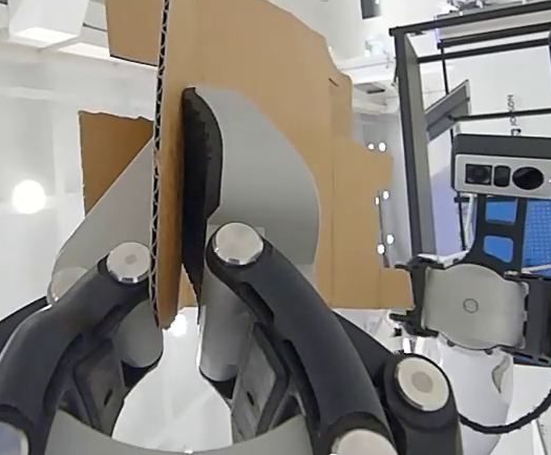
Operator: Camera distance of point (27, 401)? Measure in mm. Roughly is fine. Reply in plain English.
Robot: The depth of point (27, 401) is 66 mm.
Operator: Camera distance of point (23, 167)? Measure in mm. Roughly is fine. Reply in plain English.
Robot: The depth of point (23, 167) is 3715 mm.
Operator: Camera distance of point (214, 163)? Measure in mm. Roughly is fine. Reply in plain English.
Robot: The depth of point (214, 163) is 100 mm.
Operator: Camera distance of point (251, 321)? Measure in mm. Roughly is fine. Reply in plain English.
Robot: The depth of point (251, 321) is 89 mm.
